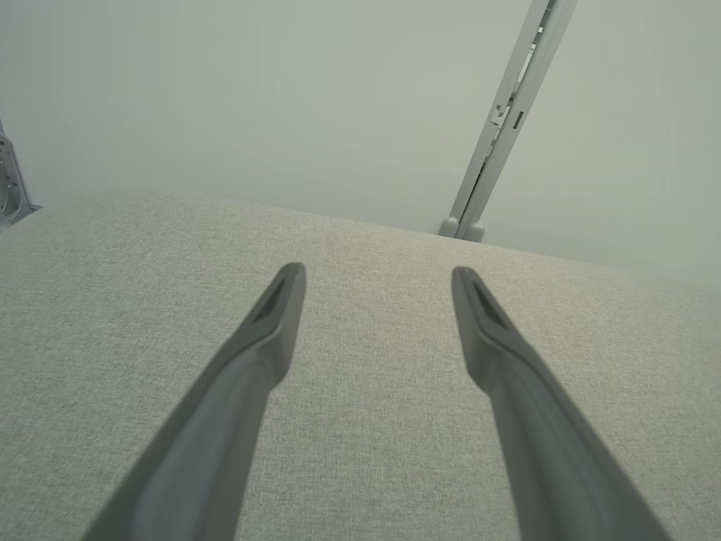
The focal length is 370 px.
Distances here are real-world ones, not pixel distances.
Straight-line distance, the spot at pixel [246, 403] to the spot at pixel [205, 61]: 30 in.
Between the spot at pixel [397, 344] and the spot at pixel [205, 61], the lens is nearest to the spot at pixel [397, 344].
The camera sees the spot at pixel [146, 168] at a depth of 31 in.
From the camera, the spot at pixel [652, 257] is more distant than the spot at pixel [246, 403] by 33 in.
The spot at pixel [435, 265] sits 17 in from the camera.
In this image, the depth of the spot at pixel [624, 297] is roughly 18 in.
